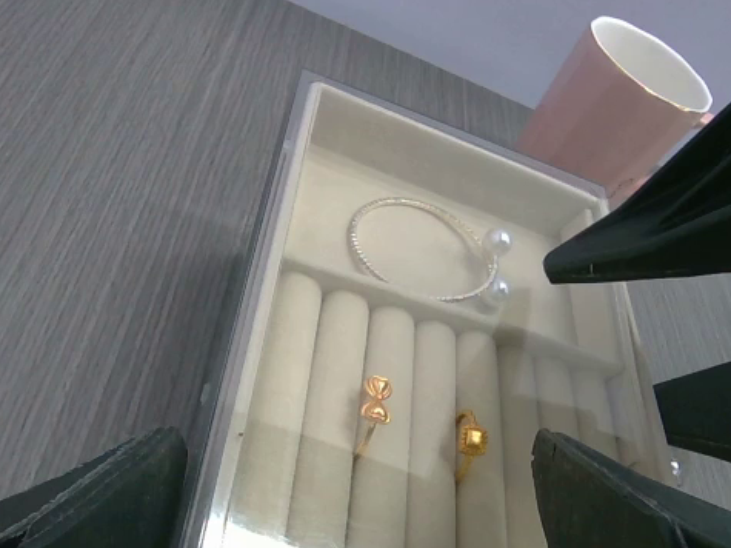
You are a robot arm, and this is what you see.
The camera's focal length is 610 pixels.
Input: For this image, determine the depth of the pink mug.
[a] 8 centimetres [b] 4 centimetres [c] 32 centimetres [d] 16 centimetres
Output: c
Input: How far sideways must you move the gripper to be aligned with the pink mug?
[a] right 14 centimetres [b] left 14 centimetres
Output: a
